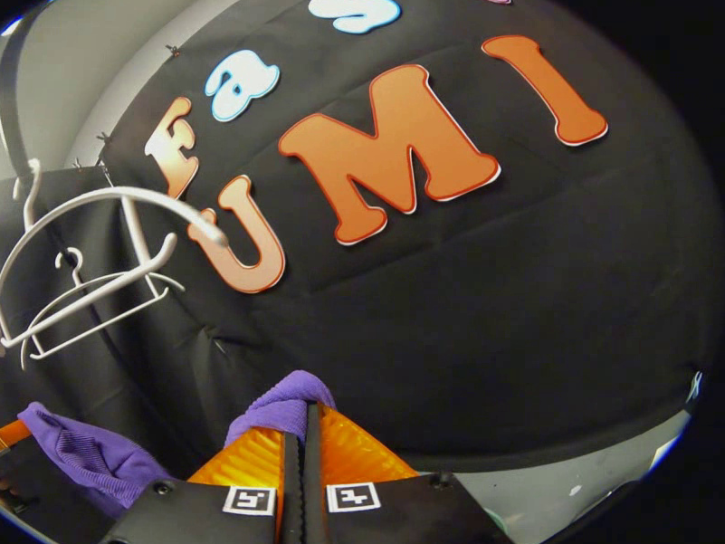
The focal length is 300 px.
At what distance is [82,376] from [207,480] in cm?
103.3

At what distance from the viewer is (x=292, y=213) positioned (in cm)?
65.9

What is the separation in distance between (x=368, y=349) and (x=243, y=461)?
675 millimetres

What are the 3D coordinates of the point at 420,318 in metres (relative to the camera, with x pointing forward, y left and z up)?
(0.659, -0.138, -0.119)

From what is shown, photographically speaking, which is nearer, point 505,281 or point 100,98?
point 505,281

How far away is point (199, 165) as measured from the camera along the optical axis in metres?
0.692

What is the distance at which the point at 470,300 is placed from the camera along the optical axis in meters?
0.610

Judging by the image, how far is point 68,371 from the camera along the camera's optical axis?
525 millimetres

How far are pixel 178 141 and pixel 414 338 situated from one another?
957 millimetres

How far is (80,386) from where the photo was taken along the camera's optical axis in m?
0.540

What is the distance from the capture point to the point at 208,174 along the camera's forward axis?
69.1cm

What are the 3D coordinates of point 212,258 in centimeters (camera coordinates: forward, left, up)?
(78.1, 44.7, 5.0)

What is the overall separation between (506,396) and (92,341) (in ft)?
4.181

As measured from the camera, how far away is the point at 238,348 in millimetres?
899

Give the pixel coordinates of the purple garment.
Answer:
[284,405]

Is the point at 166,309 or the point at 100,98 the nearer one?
the point at 166,309

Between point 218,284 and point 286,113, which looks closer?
point 286,113

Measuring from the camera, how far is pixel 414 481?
0.067m
